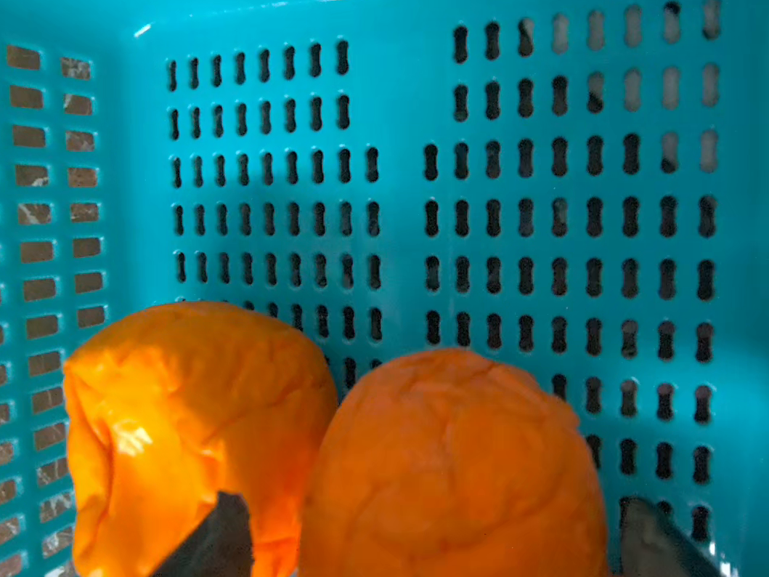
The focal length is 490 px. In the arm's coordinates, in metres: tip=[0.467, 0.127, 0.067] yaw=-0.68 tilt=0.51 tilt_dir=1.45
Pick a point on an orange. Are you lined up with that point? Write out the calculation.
Orange: pixel (454, 530)
Where the gripper would land: (433, 517)
Gap right in the image ≈ 0.006 m
Gap up in the image ≈ 0.004 m
Image right, in the arm's axes = (cos(yaw), sin(yaw)) = (cos(-0.68), sin(-0.68)) = (0.778, -0.629)
Image up, in the arm's axes = (-sin(yaw), cos(yaw)) = (0.629, 0.778)
Move = gap right × image right + gap up × image up = 0.006 × (0.778, -0.629) + 0.004 × (0.629, 0.778) = (0.007, -0.001) m
Goal = tip + move = (0.467, 0.127) + (0.007, -0.001) = (0.474, 0.126) m
Distance to move = √(0.007² + (-0.001)²) = 0.007 m
Lined up (within 0.02 m)? 0.007 < 0.02, so yes
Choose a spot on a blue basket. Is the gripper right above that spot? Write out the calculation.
Blue basket: pixel (657, 97)
Where the gripper would land: (433, 517)
Gap right in the image ≈ 0.044 m
Gap up in the image ≈ 0.082 m
Image right, in the arm's axes = (cos(yaw), sin(yaw)) = (cos(-0.68), sin(-0.68)) = (0.778, -0.629)
Image up, in the arm's axes = (-sin(yaw), cos(yaw)) = (0.629, 0.778)
Move = gap right × image right + gap up × image up = 0.044 × (0.778, -0.629) + 0.082 × (0.629, 0.778) = (0.086, 0.036) m
Goal = tip + move = (0.467, 0.127) + (0.086, 0.036) = (0.553, 0.163) m
Distance to move = √(0.086² + 0.036²) = 0.093 m
Lined up (within 0.02 m)? 0.093 ≥ 0.02, so no
